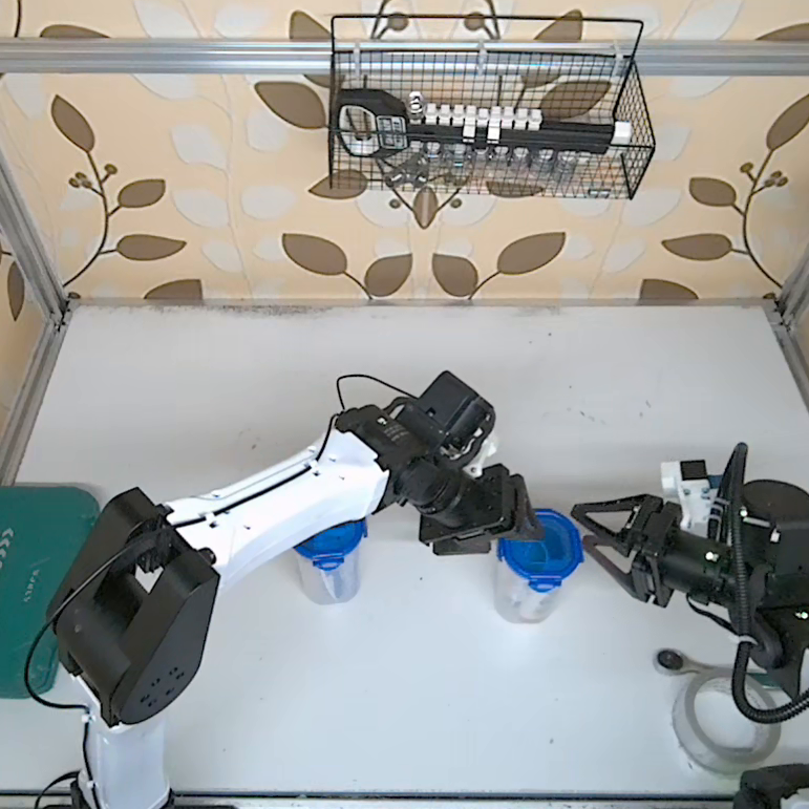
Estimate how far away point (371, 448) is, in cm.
61.7
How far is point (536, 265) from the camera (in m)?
1.206
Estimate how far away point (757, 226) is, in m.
1.136
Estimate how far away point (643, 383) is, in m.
1.120
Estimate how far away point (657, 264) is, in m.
1.200
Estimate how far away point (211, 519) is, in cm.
50.7
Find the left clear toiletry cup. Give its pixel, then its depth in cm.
(327, 586), 87.6 cm
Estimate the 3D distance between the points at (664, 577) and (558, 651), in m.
0.201
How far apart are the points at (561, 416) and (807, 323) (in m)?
0.472
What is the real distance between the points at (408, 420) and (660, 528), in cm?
26.2
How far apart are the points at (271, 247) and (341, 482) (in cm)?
67.3
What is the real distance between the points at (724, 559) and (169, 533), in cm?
50.1
